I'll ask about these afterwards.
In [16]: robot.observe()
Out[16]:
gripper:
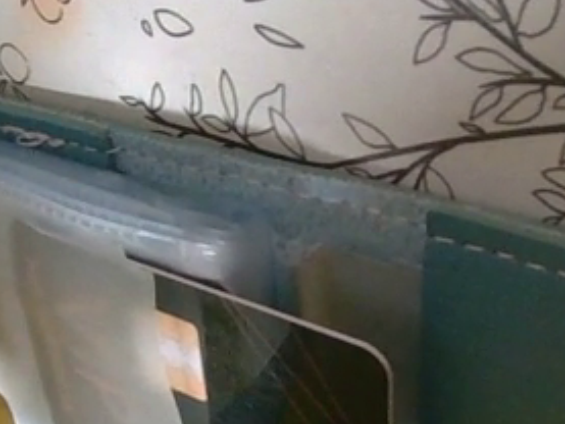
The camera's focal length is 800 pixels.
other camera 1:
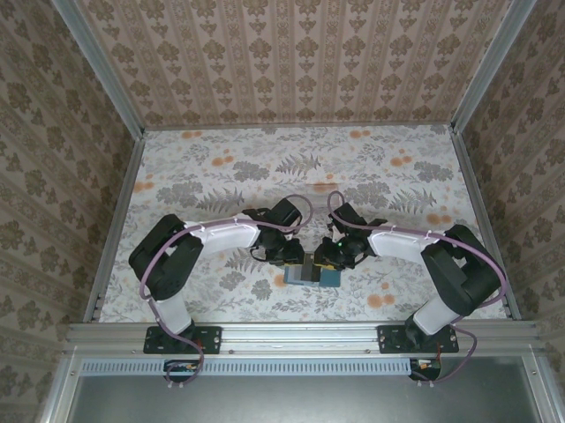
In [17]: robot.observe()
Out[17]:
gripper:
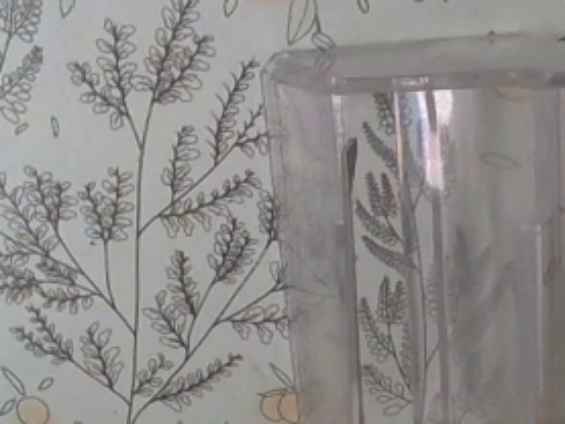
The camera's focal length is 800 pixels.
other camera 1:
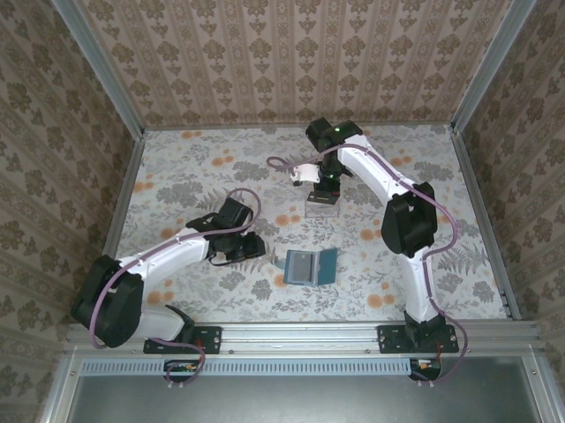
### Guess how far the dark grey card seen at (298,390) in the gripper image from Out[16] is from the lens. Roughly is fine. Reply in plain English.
The depth of the dark grey card seen at (298,390) in the gripper image from Out[16] is 3 in.

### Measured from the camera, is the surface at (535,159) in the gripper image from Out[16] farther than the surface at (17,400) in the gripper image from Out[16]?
No.

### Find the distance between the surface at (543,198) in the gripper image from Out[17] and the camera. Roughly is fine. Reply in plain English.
In camera coordinates, the surface at (543,198) in the gripper image from Out[17] has a depth of 7 in.

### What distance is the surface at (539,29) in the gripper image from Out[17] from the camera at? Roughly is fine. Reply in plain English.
From where the picture was taken, the surface at (539,29) in the gripper image from Out[17] is about 7 in away.

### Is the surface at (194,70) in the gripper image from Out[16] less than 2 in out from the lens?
No.

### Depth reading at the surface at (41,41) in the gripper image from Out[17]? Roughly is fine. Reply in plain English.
The picture puts the surface at (41,41) in the gripper image from Out[17] at a depth of 7 in.

